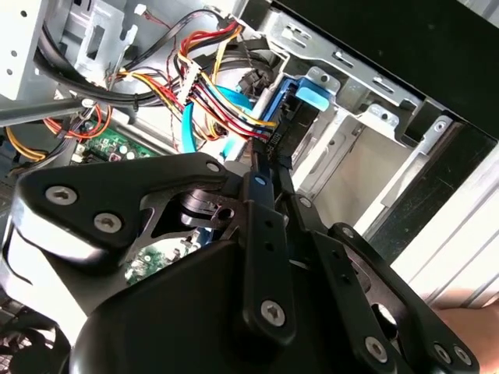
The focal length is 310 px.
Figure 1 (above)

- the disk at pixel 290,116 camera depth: 0.16m
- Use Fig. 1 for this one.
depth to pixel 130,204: 0.08m
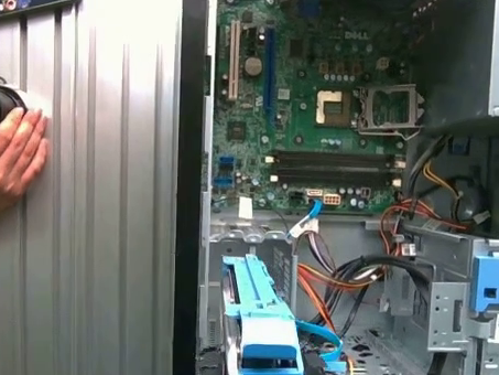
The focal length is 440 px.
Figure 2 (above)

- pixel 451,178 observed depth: 0.53m
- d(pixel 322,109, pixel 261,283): 0.36m
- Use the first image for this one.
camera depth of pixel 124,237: 0.07m
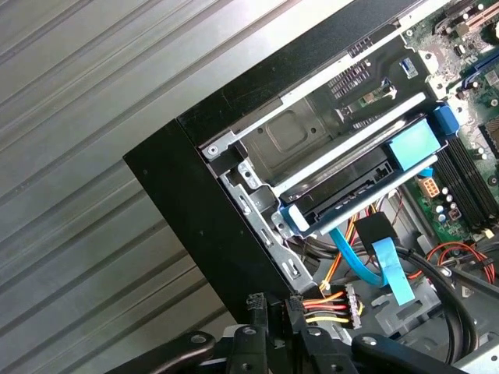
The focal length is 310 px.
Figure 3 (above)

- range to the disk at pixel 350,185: 0.19m
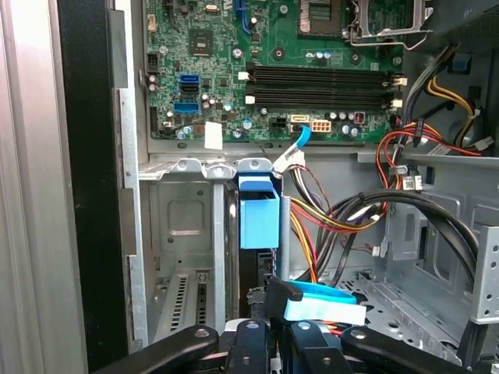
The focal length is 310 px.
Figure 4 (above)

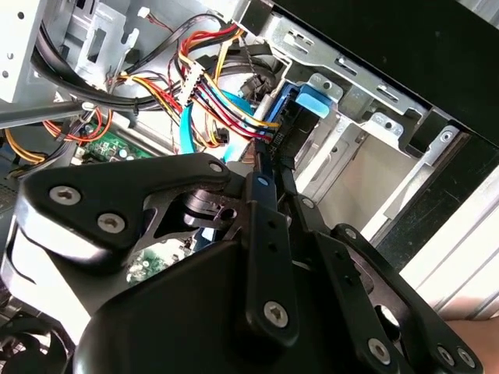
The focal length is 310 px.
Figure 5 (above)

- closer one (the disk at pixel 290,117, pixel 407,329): pixel 407,329
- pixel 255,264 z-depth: 0.07m
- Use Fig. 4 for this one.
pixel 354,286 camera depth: 0.32m
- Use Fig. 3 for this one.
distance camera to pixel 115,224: 0.34m
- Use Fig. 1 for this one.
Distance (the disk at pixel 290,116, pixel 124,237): 0.12m
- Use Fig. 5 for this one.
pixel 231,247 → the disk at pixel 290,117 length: 0.09m
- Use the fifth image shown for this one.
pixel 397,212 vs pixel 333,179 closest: pixel 397,212
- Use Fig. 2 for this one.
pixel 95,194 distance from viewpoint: 0.51m
